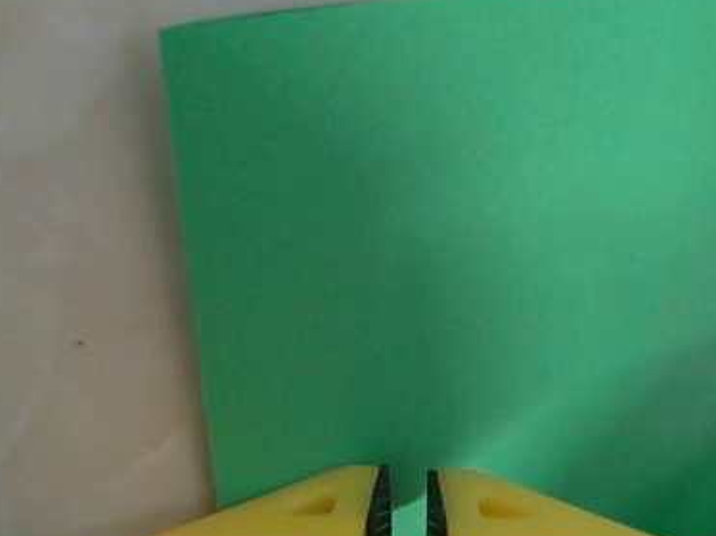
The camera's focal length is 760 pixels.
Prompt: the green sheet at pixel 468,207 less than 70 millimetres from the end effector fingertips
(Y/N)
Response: Y

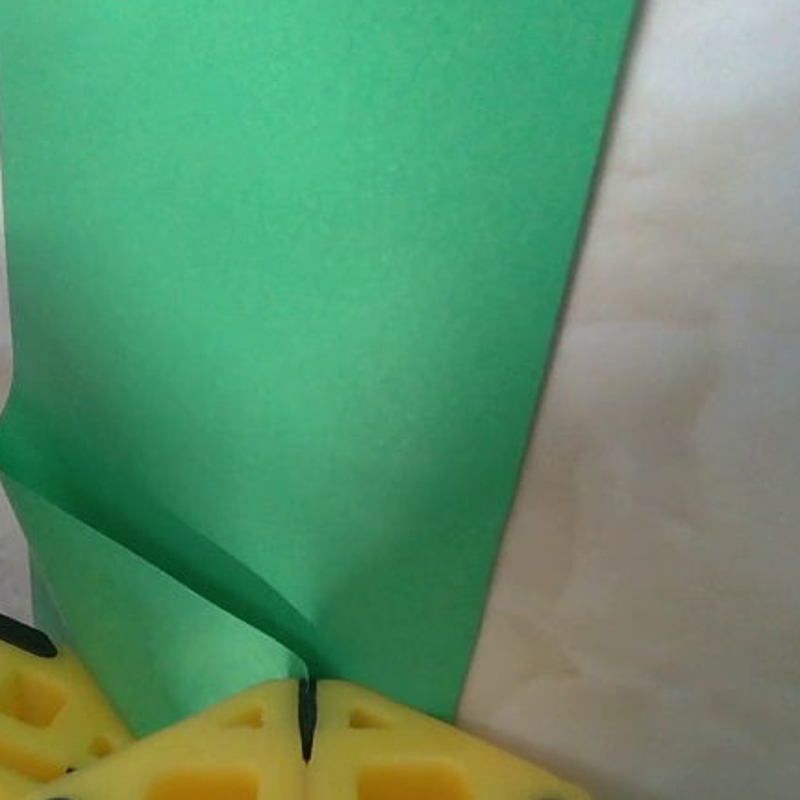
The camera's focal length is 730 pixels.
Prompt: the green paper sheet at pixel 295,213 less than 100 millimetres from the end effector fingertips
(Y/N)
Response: Y

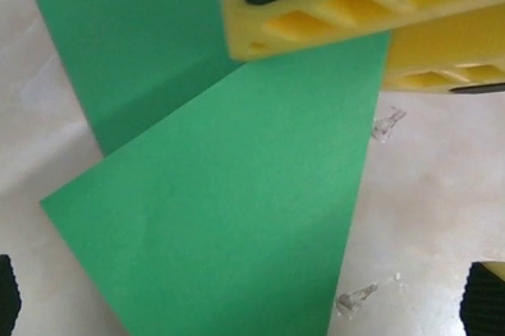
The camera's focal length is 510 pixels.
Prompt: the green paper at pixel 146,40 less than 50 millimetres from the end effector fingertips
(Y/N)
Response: N

